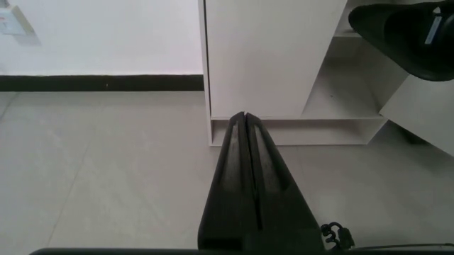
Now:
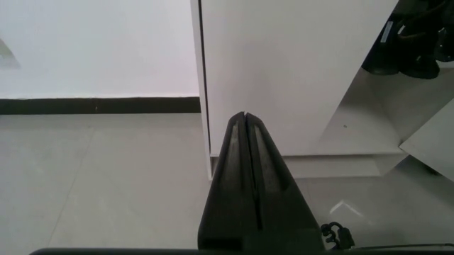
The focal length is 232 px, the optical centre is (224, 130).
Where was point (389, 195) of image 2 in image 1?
[372, 160]
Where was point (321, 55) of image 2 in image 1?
[302, 18]
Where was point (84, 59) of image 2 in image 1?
[98, 37]
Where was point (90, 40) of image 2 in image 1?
[104, 20]
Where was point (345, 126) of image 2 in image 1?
[330, 95]
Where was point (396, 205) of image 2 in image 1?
[378, 168]
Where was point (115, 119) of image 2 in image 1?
[124, 95]
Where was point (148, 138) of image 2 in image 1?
[154, 111]
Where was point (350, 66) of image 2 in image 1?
[326, 29]
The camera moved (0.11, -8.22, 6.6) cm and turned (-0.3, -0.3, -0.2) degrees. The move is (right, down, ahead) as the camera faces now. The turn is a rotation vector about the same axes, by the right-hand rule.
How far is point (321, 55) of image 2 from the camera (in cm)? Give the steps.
Same point in image 1: (302, 18)
Lens distortion: small
Corrected for the turn = (302, 18) rotated by (0.3, 0.3, 0.2) degrees = (304, 17)
Shift in y = 17 − 55 = -38 px
Pixels from centre = 17 − 130 = -113 px
Depth = (focal length × move down − pixels from centre × move ahead) / shift = (232 × (-8.22) − (-113) × 6.6) / (-38) = (-1907.04 − (-745.8)) / (-38) = -1161.24 / (-38) = 30.6 cm
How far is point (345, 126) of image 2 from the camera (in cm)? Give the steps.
Same point in image 1: (330, 95)
Lens distortion: small
Corrected for the turn = (330, 95) rotated by (0.3, 0.3, 0.2) degrees = (332, 94)
Shift in y = 94 − 126 = -32 px
Pixels from centre = 94 − 130 = -36 px
Depth = (focal length × move down − pixels from centre × move ahead) / shift = (232 × (-8.22) − (-36) × 6.6) / (-32) = (-1907.04 − (-237.6)) / (-32) = -1669.44 / (-32) = 52.2 cm
